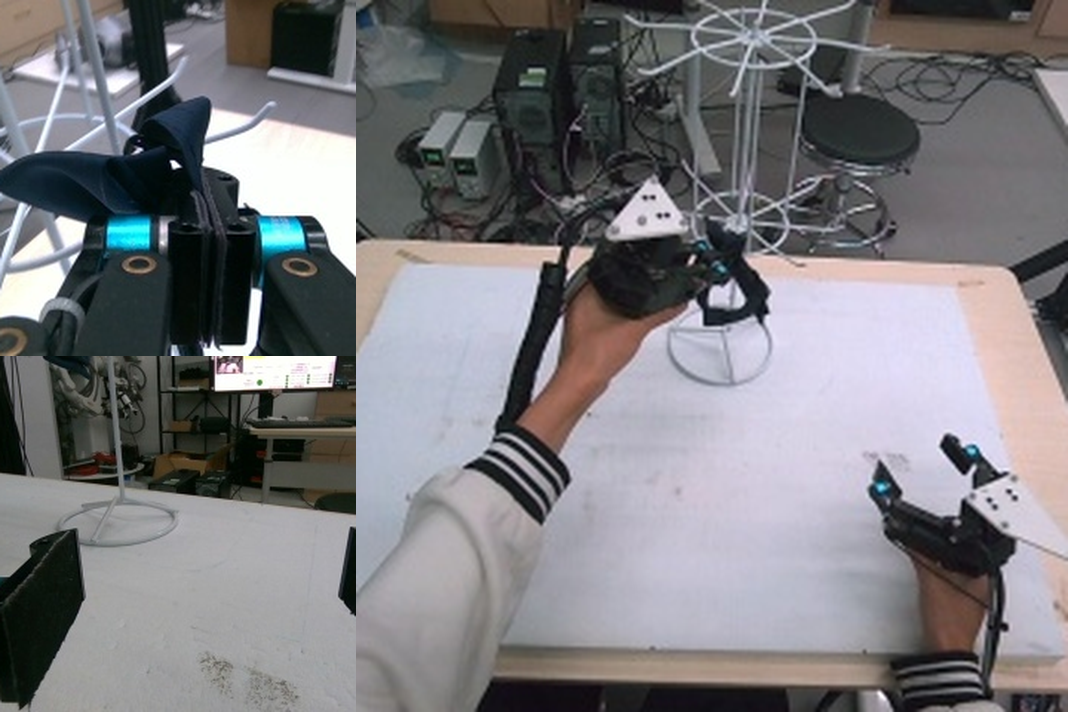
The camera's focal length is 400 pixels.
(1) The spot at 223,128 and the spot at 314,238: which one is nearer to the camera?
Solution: The spot at 314,238
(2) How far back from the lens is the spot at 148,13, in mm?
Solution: 1248 millimeters
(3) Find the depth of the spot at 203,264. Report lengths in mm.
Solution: 85 millimeters
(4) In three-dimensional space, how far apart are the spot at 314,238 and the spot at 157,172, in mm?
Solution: 52 millimeters
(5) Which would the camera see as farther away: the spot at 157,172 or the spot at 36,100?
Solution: The spot at 36,100
